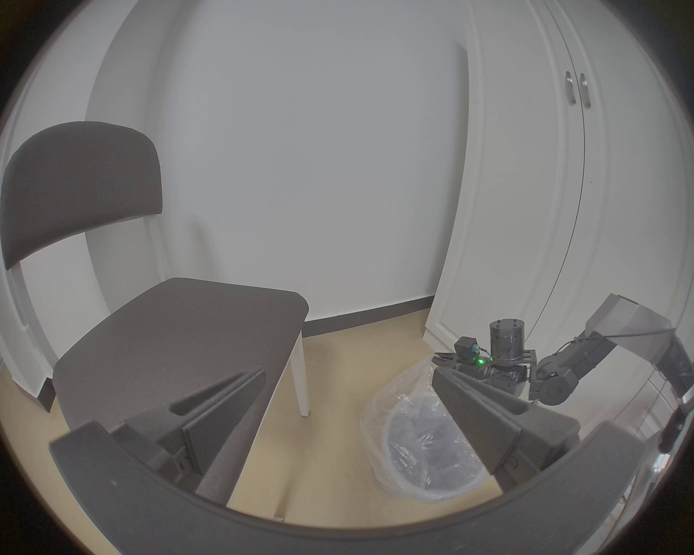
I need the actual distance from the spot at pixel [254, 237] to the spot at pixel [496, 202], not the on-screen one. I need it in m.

Approximately 0.793 meters

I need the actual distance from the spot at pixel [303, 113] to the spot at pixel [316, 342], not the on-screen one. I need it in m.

Approximately 0.888 meters

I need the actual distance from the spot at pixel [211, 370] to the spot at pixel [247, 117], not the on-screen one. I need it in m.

Approximately 0.651 meters

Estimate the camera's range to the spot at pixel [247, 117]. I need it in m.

Approximately 0.409 meters

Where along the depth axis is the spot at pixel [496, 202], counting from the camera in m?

Approximately 0.464 meters

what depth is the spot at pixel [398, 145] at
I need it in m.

Approximately 0.620 meters

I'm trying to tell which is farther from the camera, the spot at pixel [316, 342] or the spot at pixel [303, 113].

The spot at pixel [316, 342]

